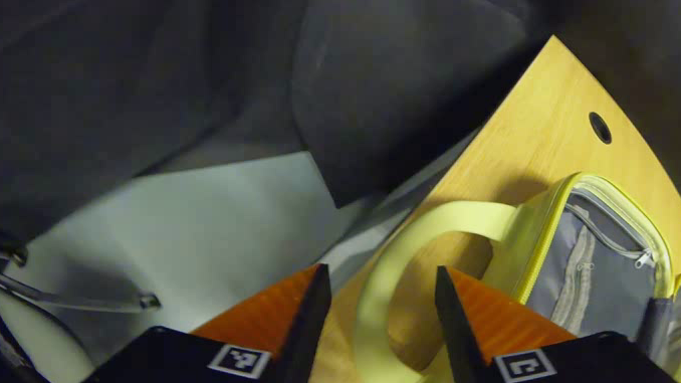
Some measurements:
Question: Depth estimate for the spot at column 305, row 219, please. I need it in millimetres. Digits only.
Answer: 791

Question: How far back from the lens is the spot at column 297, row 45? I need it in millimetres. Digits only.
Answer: 503

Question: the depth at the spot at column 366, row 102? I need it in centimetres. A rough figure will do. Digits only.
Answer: 58

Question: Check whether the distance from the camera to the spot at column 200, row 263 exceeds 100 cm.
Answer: No

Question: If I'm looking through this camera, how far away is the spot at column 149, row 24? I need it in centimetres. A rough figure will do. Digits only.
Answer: 30

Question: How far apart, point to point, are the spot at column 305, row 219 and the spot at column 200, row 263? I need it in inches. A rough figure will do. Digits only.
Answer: 12

